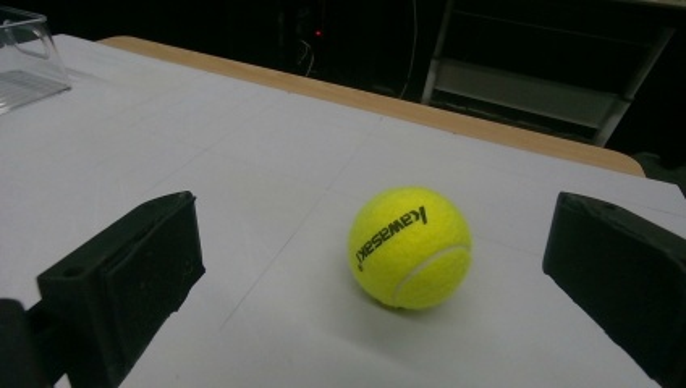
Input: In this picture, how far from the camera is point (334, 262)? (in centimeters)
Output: About 22.6 centimeters.
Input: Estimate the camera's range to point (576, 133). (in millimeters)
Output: About 1457 millimeters.
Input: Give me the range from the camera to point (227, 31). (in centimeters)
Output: About 136.5 centimeters.
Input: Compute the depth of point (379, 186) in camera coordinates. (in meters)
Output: About 0.292 meters.
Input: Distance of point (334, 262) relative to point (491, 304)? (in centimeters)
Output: About 9.9 centimeters.
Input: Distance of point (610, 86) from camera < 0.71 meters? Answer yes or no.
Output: No.
